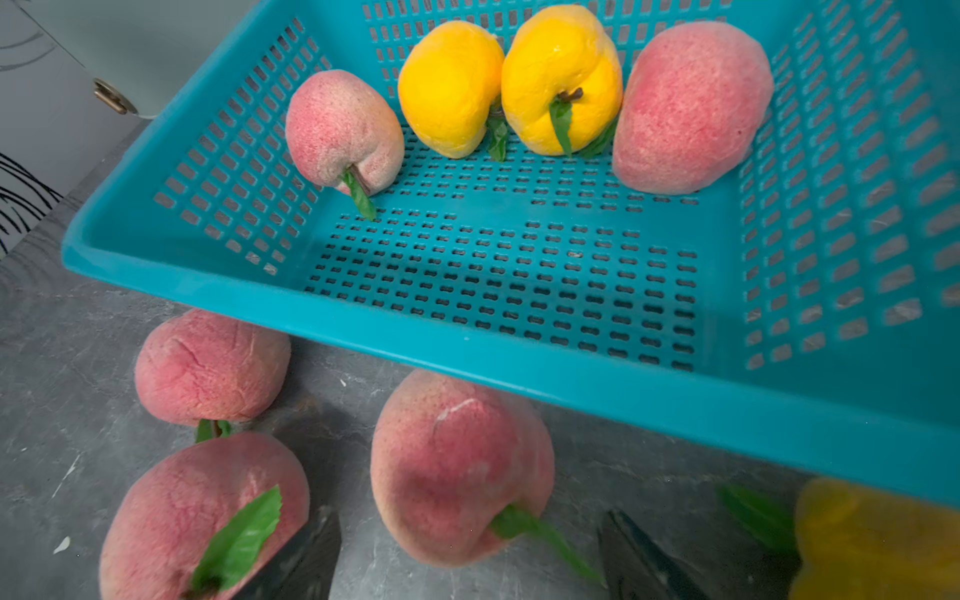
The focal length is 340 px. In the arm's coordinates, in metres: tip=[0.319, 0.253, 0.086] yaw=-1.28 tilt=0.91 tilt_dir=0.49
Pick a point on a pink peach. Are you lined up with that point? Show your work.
Pink peach: pixel (457, 457)
Going straight down, the gripper lands at: (483, 487)
Error right in the image ≈ -0.008 m
Error up in the image ≈ 0.009 m
Image right, in the arm's axes = (cos(yaw), sin(yaw)) = (cos(-1.28), sin(-1.28)) = (0.287, -0.958)
Image up, in the arm's axes = (-sin(yaw), cos(yaw)) = (0.958, 0.287)
Move = error right × image right + error up × image up = -0.008 × (0.287, -0.958) + 0.009 × (0.958, 0.287) = (0.006, 0.010) m
Goal = tip + move = (0.319, 0.253) + (0.006, 0.010) = (0.325, 0.263) m
Length of the move = √(0.006² + 0.010²) = 0.012 m
Lined up (within 0.02 m)? 0.012 < 0.02, so yes
